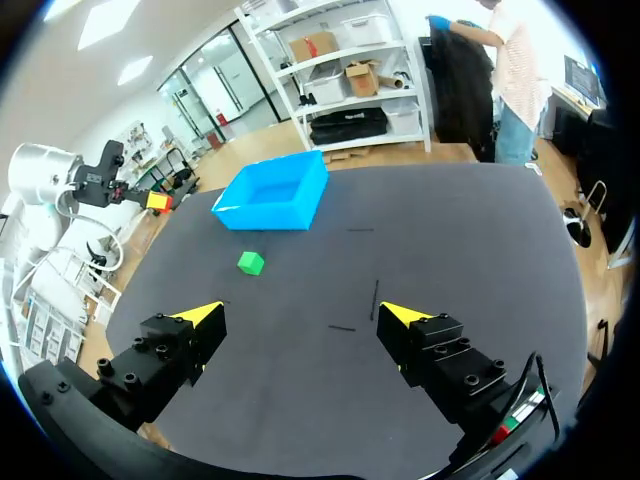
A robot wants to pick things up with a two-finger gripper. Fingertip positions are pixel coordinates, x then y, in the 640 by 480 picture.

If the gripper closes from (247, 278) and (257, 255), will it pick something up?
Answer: Yes

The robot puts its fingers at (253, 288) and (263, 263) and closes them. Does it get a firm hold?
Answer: No

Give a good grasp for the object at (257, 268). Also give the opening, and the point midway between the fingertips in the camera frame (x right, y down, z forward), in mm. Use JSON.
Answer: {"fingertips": [[245, 283], [260, 250]], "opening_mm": 73, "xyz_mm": [-102, 60, 375]}

